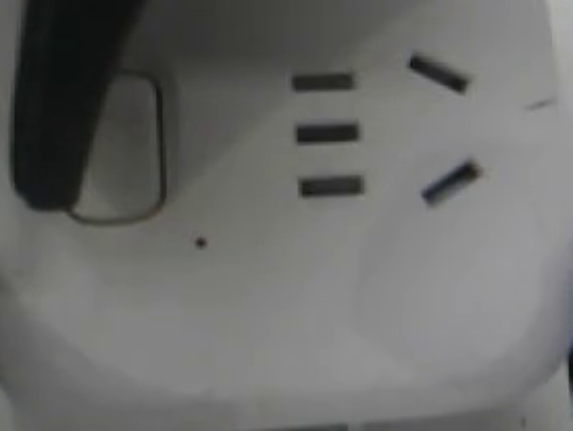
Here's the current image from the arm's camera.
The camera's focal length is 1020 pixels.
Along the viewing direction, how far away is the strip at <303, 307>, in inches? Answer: 4.6 inches.
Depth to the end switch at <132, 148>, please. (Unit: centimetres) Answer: 11.9 centimetres.
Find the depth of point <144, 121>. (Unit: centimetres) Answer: 11.9 centimetres.
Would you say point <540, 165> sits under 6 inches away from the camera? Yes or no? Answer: Yes.
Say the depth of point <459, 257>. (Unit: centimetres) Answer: 12.0 centimetres.
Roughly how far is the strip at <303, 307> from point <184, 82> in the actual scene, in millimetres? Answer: 29 millimetres.
